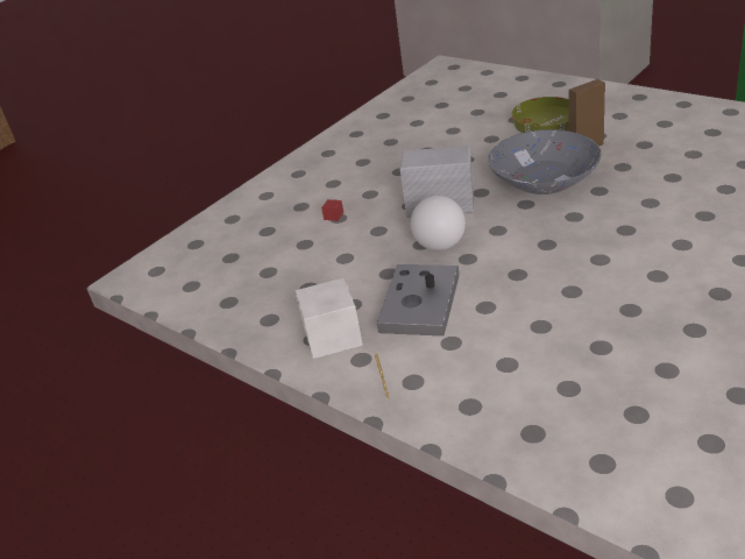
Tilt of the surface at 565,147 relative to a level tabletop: 46 degrees
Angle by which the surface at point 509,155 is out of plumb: 44 degrees
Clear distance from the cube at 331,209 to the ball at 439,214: 10.6 cm
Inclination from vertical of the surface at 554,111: 89 degrees
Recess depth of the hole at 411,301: 0.9 cm
